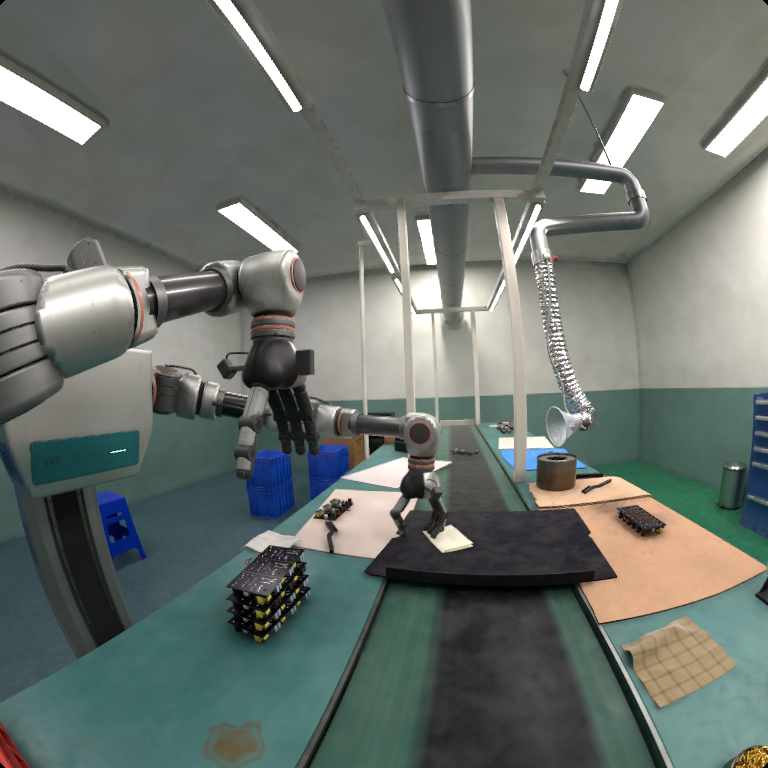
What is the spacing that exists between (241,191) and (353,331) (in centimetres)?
245.9

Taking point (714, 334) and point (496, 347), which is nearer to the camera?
point (714, 334)

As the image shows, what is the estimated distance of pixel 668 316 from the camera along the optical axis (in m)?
2.746

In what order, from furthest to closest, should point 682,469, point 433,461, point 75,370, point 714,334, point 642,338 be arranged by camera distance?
point 642,338
point 682,469
point 714,334
point 433,461
point 75,370

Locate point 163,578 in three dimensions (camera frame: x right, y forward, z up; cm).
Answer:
(-133.9, 140.5, -118.1)

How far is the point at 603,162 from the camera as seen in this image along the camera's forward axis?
164.1 centimetres

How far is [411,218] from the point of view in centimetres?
293.5

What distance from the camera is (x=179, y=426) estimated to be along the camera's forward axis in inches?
133.49

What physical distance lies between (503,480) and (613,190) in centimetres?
276.2

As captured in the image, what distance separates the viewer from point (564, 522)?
0.672 m

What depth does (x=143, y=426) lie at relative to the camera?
1.815 feet

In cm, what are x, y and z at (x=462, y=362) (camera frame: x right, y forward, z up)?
(100.0, 405.8, 27.4)

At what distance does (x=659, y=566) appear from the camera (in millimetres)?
381

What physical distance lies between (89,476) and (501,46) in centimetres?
225.0

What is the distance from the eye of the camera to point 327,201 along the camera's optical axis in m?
2.553

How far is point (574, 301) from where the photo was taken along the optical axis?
147.51 inches

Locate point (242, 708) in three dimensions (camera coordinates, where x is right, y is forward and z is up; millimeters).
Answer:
(-158, 207, -363)

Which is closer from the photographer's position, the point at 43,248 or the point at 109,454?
the point at 109,454

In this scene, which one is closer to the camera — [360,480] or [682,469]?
[360,480]

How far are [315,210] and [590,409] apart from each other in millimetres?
2756

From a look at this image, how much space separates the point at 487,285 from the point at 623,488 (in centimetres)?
363.9

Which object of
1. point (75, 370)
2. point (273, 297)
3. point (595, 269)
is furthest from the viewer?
point (595, 269)

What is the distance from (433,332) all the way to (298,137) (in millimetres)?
2092
